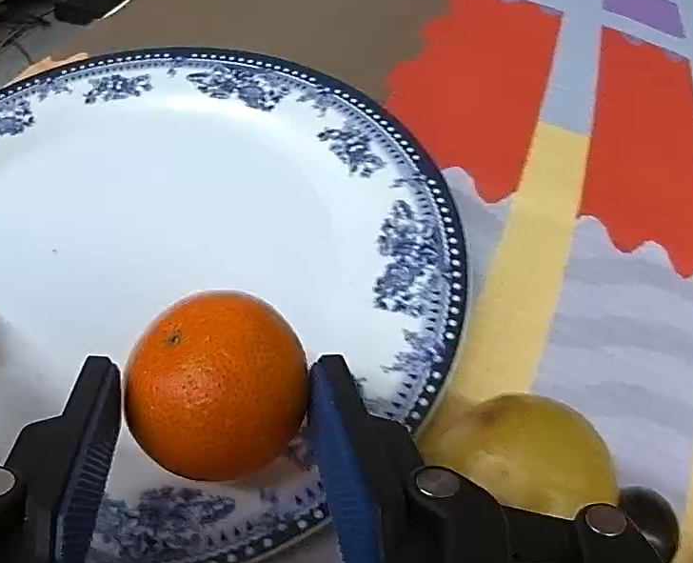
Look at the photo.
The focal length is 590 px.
lens-to-pixel 641,138 distance (cm): 24.2
closer to viewer pixel 610,518 vs pixel 342,298: pixel 610,518
pixel 11,170 range from camera (cm): 20.0
sensor-to-pixel 501,15 distance (cm): 30.4
